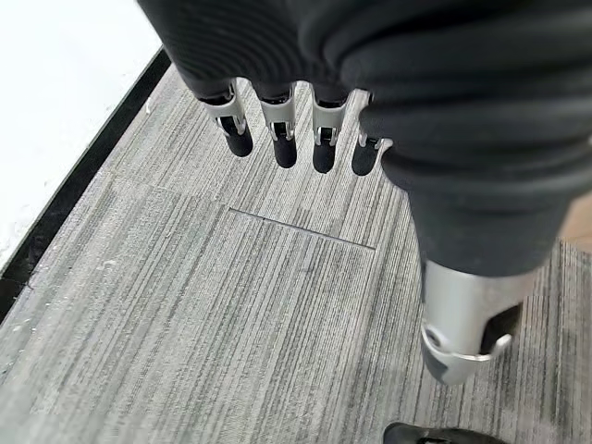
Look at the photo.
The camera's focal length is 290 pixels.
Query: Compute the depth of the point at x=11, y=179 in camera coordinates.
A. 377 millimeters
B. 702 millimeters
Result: A
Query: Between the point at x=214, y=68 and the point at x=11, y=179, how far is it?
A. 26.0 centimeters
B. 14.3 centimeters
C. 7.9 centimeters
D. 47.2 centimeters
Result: D
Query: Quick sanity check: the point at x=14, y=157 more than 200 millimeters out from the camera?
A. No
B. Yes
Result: B
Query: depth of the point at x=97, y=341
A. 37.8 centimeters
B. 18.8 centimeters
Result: A
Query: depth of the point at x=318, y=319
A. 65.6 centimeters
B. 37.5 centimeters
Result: B
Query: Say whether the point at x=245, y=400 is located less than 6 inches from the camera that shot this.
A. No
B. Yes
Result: A
